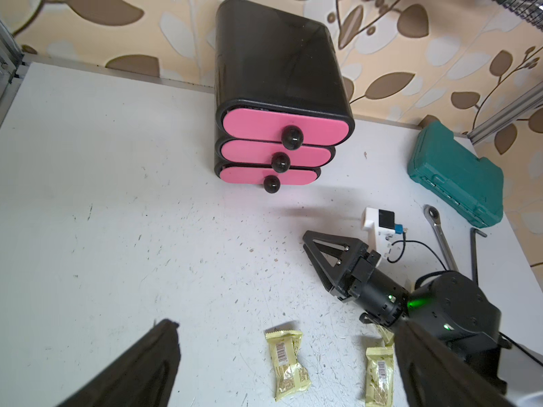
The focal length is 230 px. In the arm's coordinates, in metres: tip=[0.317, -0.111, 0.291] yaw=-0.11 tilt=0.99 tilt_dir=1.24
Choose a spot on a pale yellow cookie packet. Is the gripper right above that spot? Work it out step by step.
Pale yellow cookie packet: pixel (379, 393)
Going straight down, the gripper lands at: (228, 331)
Error right in the picture ≈ 0.231 m
Error up in the picture ≈ -0.077 m
Picture right, in the arm's axes = (cos(yaw), sin(yaw)) = (cos(-0.11), sin(-0.11)) = (0.994, -0.110)
Picture up, in the arm's axes = (-sin(yaw), cos(yaw)) = (0.110, 0.994)
Move = error right · picture right + error up · picture up = 0.231 · (0.994, -0.110) + (-0.077) · (0.110, 0.994) = (0.221, -0.102) m
Goal = tip + move = (0.317, -0.111) + (0.221, -0.102) = (0.538, -0.213) m
Length of the move = √(0.221² + (-0.102)²) = 0.243 m
Lined up (within 0.02 m)? 0.243 ≥ 0.02, so no
